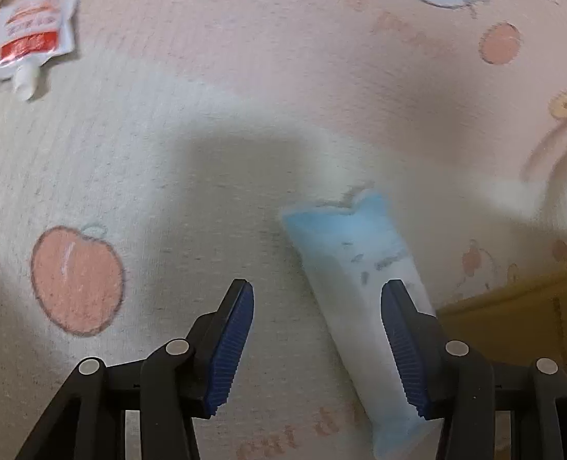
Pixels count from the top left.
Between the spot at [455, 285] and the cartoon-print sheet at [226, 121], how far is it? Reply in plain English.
The Euclidean distance from the cartoon-print sheet at [226, 121] to the spot at [455, 285] measures 0.272 metres.
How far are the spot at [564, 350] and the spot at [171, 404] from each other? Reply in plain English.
The spot at [171, 404] lies at a distance from the spot at [564, 350] of about 0.246 metres.
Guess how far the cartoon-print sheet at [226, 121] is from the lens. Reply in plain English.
From the lens, the cartoon-print sheet at [226, 121] is about 0.210 metres away.
